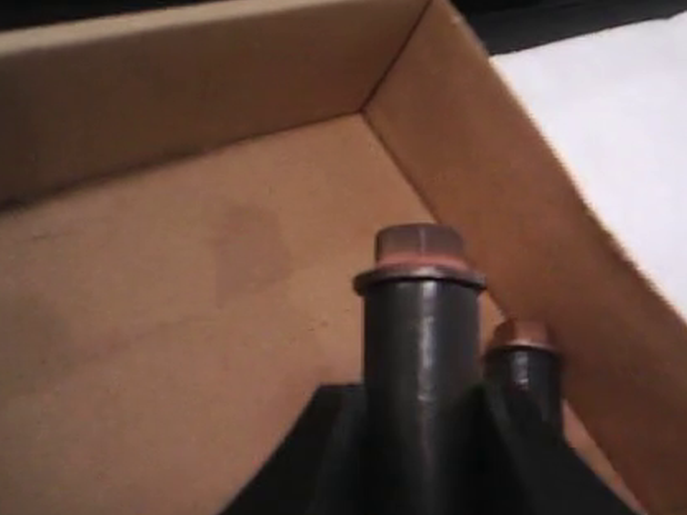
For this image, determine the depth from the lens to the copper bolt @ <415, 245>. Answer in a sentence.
The distance from the camera to the copper bolt @ <415, 245> is 119mm.
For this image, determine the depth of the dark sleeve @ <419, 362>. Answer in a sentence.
In this image, the depth of the dark sleeve @ <419, 362> is roughly 110mm.
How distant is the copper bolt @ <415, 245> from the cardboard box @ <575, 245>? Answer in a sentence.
The distance from the cardboard box @ <575, 245> to the copper bolt @ <415, 245> is 72mm.
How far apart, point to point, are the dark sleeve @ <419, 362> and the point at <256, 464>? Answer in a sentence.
Between the dark sleeve @ <419, 362> and the point at <256, 464>, the distance is 63mm.
